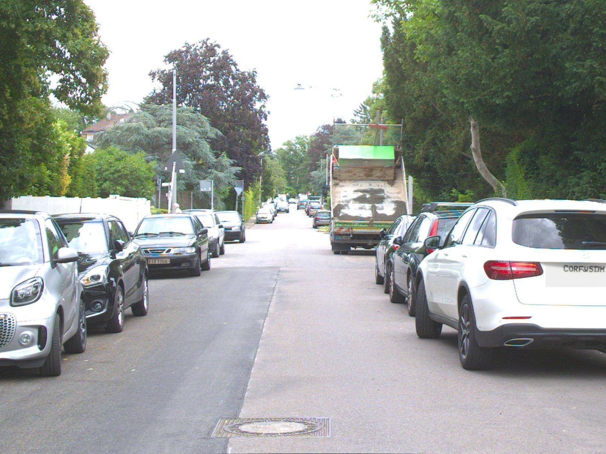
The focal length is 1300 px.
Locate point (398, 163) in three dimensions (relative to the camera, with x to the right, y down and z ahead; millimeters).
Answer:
(3182, -2121, 43292)

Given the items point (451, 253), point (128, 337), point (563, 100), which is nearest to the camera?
point (451, 253)

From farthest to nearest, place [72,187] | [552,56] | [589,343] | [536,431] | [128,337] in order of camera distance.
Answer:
[72,187], [552,56], [128,337], [589,343], [536,431]

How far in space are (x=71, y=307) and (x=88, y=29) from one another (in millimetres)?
8015

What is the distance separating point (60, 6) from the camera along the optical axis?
19.0 metres

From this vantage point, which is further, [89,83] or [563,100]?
[563,100]

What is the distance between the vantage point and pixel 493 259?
11.9 meters

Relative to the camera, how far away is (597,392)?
11.2 m

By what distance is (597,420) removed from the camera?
31.6ft

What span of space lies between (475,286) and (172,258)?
16.6 metres

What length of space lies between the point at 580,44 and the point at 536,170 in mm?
4125

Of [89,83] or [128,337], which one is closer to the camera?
[128,337]

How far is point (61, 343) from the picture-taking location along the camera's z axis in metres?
11.7

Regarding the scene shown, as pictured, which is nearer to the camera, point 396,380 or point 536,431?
point 536,431

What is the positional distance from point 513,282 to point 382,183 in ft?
104

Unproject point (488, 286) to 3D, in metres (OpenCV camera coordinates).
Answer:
(1.70, 0.54, 11.85)

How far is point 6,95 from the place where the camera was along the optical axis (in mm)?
21404

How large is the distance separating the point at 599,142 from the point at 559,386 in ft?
52.4

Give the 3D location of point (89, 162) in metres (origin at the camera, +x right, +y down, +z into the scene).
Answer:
(-5.89, -1.78, 35.85)

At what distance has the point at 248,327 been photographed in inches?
650

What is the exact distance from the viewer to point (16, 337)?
11606mm

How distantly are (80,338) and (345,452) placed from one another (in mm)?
5679

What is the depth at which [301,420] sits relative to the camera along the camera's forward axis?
359 inches
